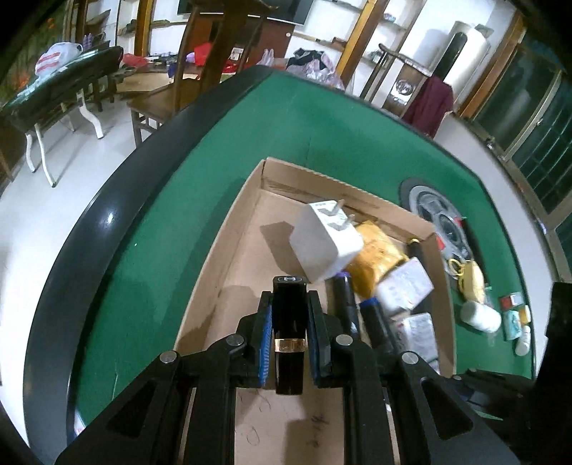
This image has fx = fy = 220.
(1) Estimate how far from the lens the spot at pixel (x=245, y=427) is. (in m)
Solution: About 0.100 m
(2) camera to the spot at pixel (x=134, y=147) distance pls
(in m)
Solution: About 1.116 m
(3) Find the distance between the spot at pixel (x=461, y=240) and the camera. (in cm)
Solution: About 28.5 cm
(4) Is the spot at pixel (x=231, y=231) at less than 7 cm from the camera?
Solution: No
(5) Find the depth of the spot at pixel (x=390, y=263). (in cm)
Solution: About 16.5 cm
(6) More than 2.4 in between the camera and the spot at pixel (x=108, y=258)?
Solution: Yes
